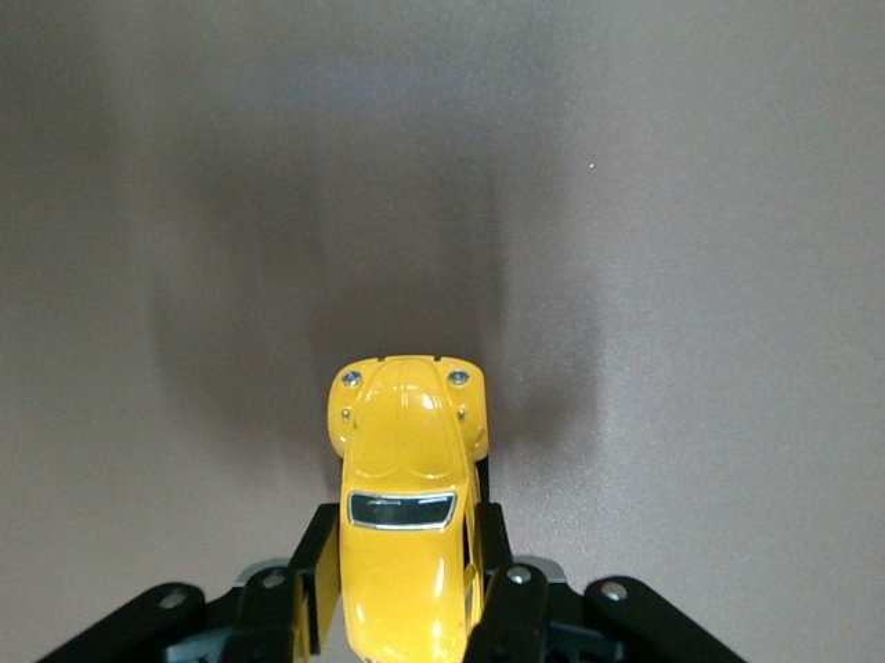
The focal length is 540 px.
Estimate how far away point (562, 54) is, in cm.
15.5
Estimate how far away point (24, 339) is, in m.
0.176
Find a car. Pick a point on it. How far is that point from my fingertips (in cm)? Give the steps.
Where the fingertips would meet: pixel (410, 528), depth ≈ 16.4 cm
Car: pixel (403, 518), depth ≈ 13.6 cm
Forward = object depth − fingertip depth = 13.6 − 16.4 = -2.8 cm
Right of the fingertips ≈ 0.0 cm
Down from the fingertips ≈ -1.2 cm
Distance = √(forward² + right² + down²) = √((-2.8)² + 0.0² + (-1.2)²) = 3.0 cm
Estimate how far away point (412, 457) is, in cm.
14.0
